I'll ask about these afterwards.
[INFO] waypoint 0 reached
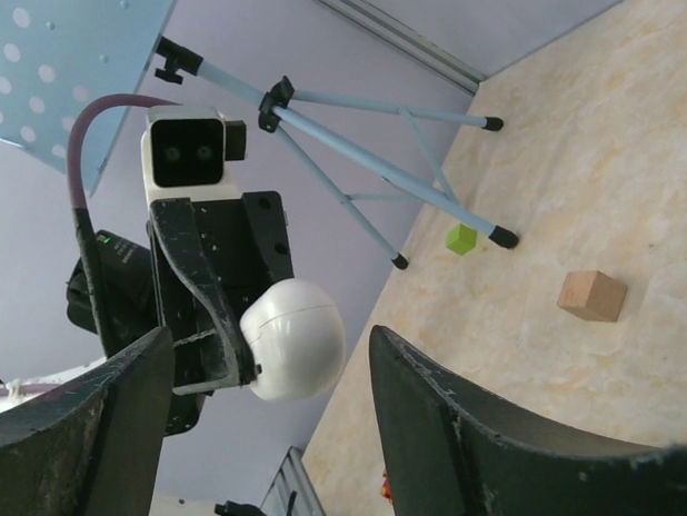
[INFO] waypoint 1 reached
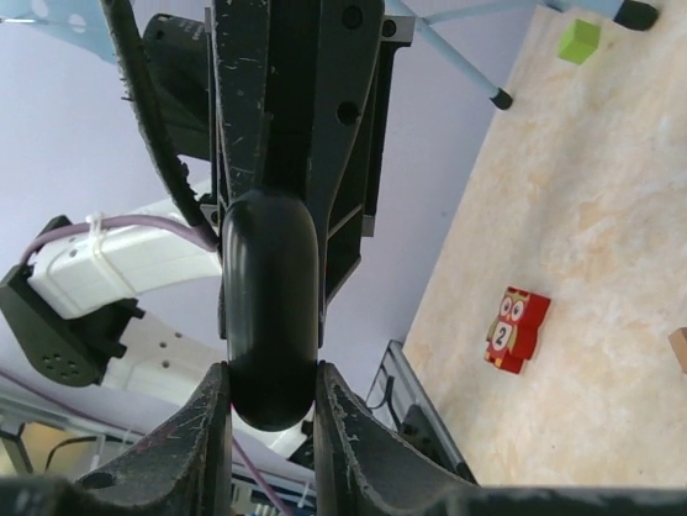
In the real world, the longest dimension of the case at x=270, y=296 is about 6.2 cm.
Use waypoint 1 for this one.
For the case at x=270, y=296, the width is 2.4 cm.
